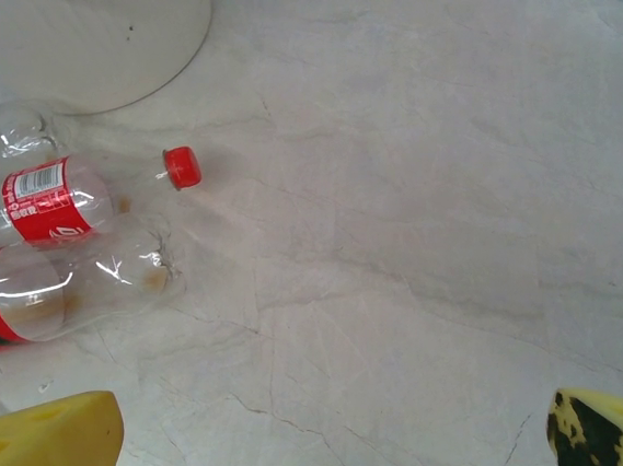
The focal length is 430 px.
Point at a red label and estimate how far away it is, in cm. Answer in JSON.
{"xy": [43, 213], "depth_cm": 29.8}
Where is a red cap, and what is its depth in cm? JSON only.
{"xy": [182, 162], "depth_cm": 31.7}
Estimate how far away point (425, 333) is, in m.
0.300
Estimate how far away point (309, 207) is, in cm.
34.2
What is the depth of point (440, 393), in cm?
28.5
